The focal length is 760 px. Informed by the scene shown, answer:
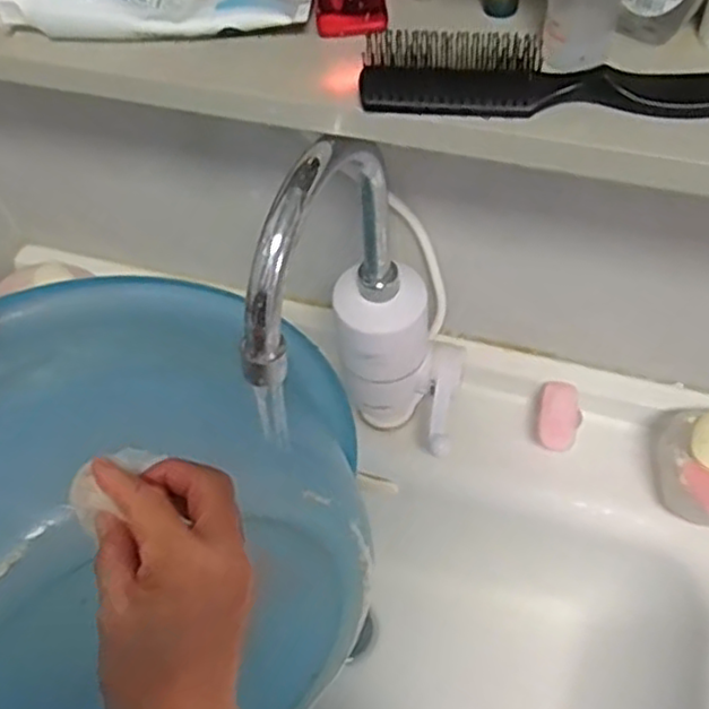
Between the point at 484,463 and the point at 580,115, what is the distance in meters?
0.40

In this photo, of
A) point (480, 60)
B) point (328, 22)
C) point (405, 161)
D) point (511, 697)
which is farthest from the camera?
point (511, 697)

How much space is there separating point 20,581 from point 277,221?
21.4 centimetres

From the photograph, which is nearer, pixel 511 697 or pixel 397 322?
pixel 397 322

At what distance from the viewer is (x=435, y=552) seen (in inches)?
27.62

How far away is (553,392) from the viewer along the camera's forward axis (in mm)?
620

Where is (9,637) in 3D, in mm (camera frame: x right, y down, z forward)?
(-171, 141, 377)

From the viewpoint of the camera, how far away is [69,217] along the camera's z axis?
772mm

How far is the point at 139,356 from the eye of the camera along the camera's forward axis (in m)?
0.45

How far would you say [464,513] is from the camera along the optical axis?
0.69m

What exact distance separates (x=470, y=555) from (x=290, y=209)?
1.448ft

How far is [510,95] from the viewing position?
0.34 meters

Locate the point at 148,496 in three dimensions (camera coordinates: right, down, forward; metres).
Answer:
(-0.092, 0.065, 0.342)

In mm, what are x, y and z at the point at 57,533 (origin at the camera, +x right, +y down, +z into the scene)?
(-146, 88, 375)

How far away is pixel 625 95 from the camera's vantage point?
0.33 metres

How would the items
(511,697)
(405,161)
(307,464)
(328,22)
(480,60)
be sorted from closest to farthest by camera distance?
(480,60) < (328,22) < (307,464) < (405,161) < (511,697)

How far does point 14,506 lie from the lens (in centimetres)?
38.2

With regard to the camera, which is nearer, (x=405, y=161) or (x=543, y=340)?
(x=405, y=161)

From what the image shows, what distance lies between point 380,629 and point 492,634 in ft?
0.34

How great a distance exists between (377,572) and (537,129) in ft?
1.60

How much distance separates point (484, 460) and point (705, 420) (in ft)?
0.64

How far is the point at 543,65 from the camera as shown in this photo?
343mm
